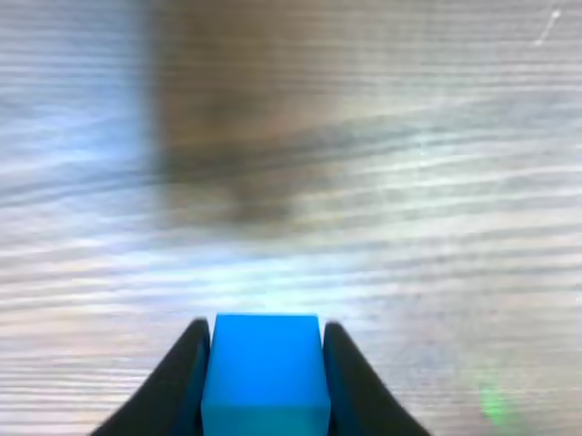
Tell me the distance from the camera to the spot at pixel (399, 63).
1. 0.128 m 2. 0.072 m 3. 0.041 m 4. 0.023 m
1
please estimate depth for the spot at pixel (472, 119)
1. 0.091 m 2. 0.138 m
2
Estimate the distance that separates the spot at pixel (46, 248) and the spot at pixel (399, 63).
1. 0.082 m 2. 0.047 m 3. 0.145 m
3
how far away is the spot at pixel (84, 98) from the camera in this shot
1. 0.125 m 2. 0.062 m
1
